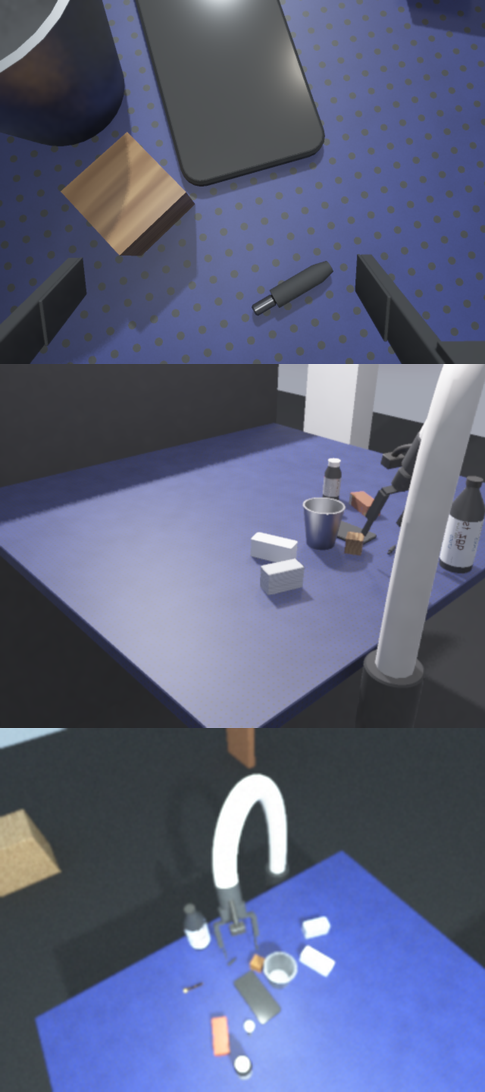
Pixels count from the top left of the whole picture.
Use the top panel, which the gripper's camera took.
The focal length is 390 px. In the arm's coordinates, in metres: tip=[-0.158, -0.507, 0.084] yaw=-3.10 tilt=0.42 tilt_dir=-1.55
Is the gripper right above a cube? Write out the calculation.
Cube: at (128, 197)
Going straight down, the gripper lands at: (225, 270)
Gap right in the picture ≈ -0.038 m
Gap up in the picture ≈ 0.030 m
Picture right, in the arm's axes = (cos(yaw), sin(yaw)) = (cos(-3.10), sin(-3.10)) = (-0.999, -0.042)
Picture up, in the arm's axes = (-sin(yaw), cos(yaw)) = (0.042, -0.999)
Move = gap right × picture right + gap up × picture up = -0.038 × (-0.999, -0.042) + 0.030 × (0.042, -0.999) = (0.039, -0.028) m
New position = tip + move = (-0.158, -0.507) + (0.039, -0.028) = (-0.119, -0.535) m
Length of the move = √(0.039² + (-0.028)²) = 0.048 m
Lined up (within 0.02 m)? 0.048 ≥ 0.02, so no
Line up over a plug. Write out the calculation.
Plug: at (294, 286)
Going straight down, the gripper lands at: (225, 270)
Gap right in the picture ≈ 0.032 m
Gap up in the picture ≈ -0.008 m
Picture right, in the arm's axes = (cos(yaw), sin(yaw)) = (cos(-3.10), sin(-3.10)) = (-0.999, -0.042)
Picture up, in the arm's axes = (-sin(yaw), cos(yaw)) = (0.042, -0.999)
Move = gap right × picture right + gap up × picture up = 0.032 × (-0.999, -0.042) + (-0.008) × (0.042, -0.999) = (-0.032, 0.007) m
New position = tip + move = (-0.158, -0.507) + (-0.032, 0.007) = (-0.190, -0.500) m
Length of the move = √((-0.032)² + 0.007²) = 0.033 m
Already lined up (within 0.02 m)? 0.033 ≥ 0.02, so no
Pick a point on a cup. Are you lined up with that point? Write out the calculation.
Cup: at (58, 70)
Going straight down, the gripper lands at: (225, 270)
Gap right in the picture ≈ -0.052 m
Gap up in the picture ≈ 0.066 m
Picture right, in the arm's axes = (cos(yaw), sin(yaw)) = (cos(-3.10), sin(-3.10)) = (-0.999, -0.042)
Picture up, in the arm's axes = (-sin(yaw), cos(yaw)) = (0.042, -0.999)
Move = gap right × picture right + gap up × picture up = -0.052 × (-0.999, -0.042) + 0.066 × (0.042, -0.999) = (0.055, -0.064) m
New position = tip + move = (-0.158, -0.507) + (0.055, -0.064) = (-0.103, -0.571) m
Length of the move = √(0.055² + (-0.064)²) = 0.084 m
Lined up (within 0.02 m)? 0.084 ≥ 0.02, so no
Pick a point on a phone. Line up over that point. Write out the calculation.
Phone: at (230, 87)
Going straight down, the gripper lands at: (225, 270)
Gap right in the picture ≈ 0.004 m
Gap up in the picture ≈ 0.090 m
Picture right, in the arm's axes = (cos(yaw), sin(yaw)) = (cos(-3.10), sin(-3.10)) = (-0.999, -0.042)
Picture up, in the arm's axes = (-sin(yaw), cos(yaw)) = (0.042, -0.999)
Move = gap right × picture right + gap up × picture up = 0.004 × (-0.999, -0.042) + 0.090 × (0.042, -0.999) = (0.000, -0.090) m
New position = tip + move = (-0.158, -0.507) + (0.000, -0.090) = (-0.158, -0.597) m
Length of the move = √(0.000² + (-0.090)²) = 0.090 m
Already lined up (within 0.02 m)? 0.090 ≥ 0.02, so no
